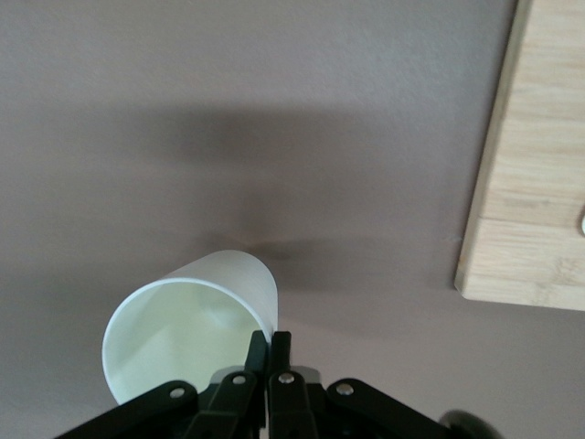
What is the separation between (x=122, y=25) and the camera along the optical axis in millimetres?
201

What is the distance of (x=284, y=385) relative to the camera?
0.113m

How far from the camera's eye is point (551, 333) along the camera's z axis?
241 mm

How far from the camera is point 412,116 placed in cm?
20.5

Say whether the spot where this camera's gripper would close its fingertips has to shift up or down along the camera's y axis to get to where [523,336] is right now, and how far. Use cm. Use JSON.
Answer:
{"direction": "down", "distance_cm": 2.0}

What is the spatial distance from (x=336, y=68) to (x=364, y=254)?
11.6 centimetres

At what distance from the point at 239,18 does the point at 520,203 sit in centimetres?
19.3

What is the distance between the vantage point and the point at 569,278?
0.216 meters

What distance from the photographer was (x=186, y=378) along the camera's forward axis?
18.7 cm

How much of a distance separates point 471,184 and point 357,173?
0.227 feet

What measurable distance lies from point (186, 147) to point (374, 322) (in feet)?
0.563

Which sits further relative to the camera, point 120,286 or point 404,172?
point 120,286

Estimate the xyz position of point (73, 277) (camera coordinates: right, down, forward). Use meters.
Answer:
(-0.159, 0.041, 0.253)

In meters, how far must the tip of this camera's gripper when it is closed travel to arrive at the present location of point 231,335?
0.073

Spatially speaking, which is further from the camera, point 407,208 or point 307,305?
point 307,305

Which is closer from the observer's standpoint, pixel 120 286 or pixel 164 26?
pixel 164 26

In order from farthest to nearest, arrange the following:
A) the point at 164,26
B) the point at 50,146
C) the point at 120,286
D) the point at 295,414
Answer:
the point at 120,286 > the point at 50,146 > the point at 164,26 > the point at 295,414

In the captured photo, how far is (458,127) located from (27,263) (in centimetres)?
30.4

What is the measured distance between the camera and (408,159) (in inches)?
8.38

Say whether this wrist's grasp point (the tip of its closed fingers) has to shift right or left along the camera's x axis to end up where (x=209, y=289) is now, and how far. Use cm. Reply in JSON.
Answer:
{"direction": "left", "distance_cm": 4.5}

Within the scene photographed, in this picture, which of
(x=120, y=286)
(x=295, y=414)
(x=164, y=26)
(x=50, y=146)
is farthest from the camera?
(x=120, y=286)

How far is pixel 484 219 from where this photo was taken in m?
0.210

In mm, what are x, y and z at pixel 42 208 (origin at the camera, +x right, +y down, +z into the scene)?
(-171, -9, 238)

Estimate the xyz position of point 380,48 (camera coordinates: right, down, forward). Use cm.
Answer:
(4.8, -9.6, 19.6)

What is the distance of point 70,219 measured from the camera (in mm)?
240

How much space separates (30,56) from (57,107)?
0.031 m

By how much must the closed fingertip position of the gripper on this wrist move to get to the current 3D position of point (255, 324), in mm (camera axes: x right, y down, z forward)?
(-15, 9, 70)
